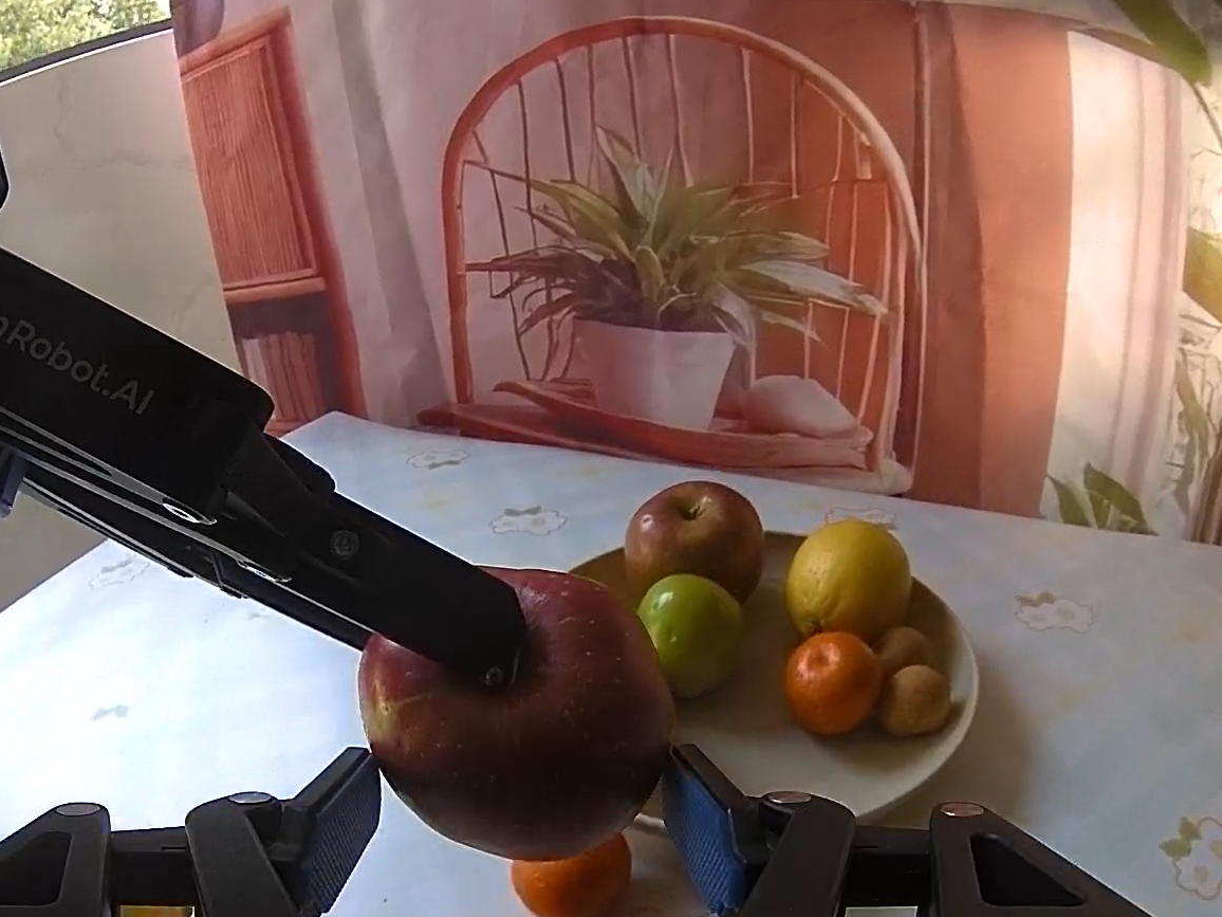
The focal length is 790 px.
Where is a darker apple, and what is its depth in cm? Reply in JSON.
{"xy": [536, 768], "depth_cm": 12.2}
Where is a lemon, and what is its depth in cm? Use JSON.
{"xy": [848, 576], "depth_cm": 29.8}
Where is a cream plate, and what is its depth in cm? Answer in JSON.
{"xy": [742, 725], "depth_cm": 29.8}
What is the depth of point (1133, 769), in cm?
23.6
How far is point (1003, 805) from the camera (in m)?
0.24
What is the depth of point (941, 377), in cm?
50.8
